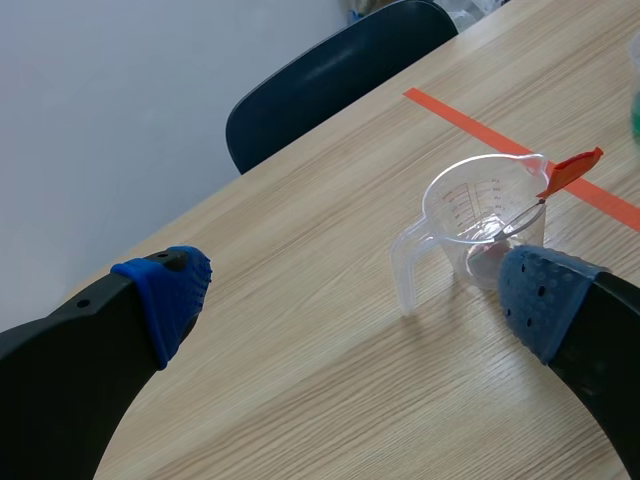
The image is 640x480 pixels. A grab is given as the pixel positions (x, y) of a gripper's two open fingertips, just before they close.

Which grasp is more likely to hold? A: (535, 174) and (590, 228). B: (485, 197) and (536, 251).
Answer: A

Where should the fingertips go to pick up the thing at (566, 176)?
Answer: [[519, 195], [626, 190]]

